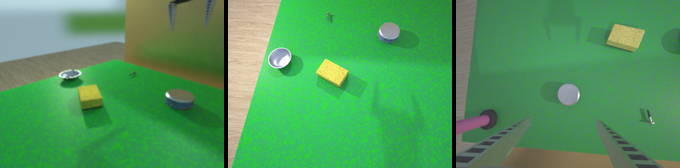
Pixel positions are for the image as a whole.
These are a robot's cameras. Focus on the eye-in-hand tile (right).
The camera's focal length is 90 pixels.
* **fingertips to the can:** 19.8 cm.
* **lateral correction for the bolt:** Right.
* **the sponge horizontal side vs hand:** Right.
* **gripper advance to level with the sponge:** 20.1 cm.
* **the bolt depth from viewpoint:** 28.5 cm.
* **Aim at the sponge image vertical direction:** Up.
